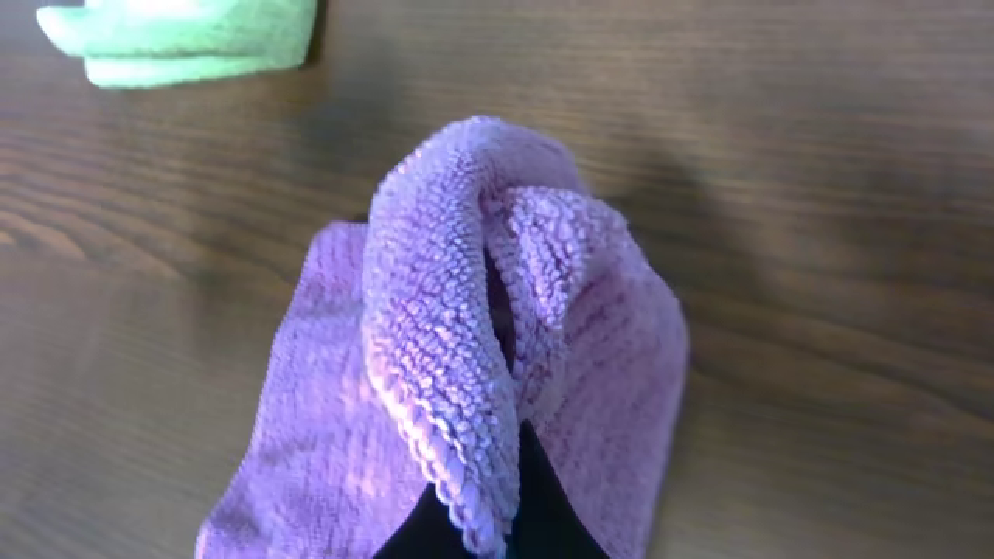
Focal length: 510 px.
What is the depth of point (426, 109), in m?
0.270
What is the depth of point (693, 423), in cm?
18.9
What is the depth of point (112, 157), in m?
0.315
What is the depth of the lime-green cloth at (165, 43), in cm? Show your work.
Real size ≈ 14.9 cm
Endpoints: (55, 43), (308, 43)
Size in pixels = 308 - 55 = 253 px
Distance from the camera = focal length × real size / size in pixels = 510 × 14.9 / 253 = 30.0 cm
